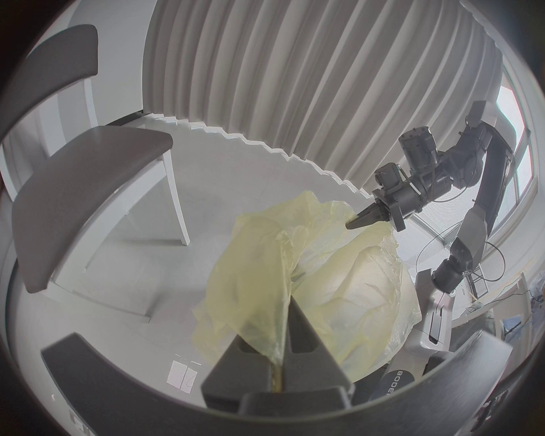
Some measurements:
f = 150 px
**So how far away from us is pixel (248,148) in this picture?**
125 centimeters

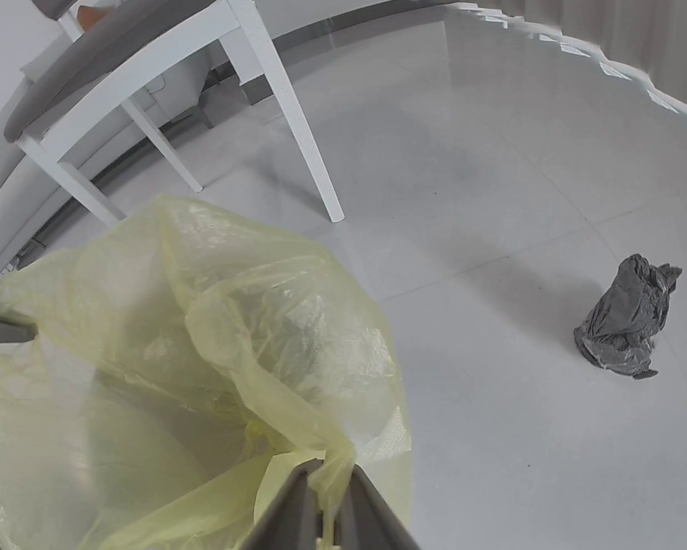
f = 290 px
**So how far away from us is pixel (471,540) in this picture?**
23 centimeters

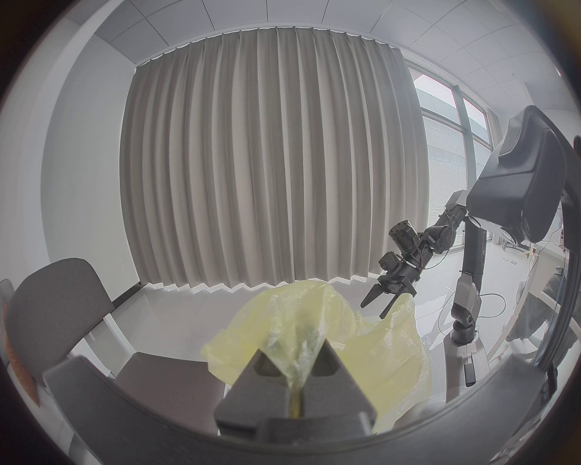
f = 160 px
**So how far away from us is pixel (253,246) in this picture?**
146 centimeters

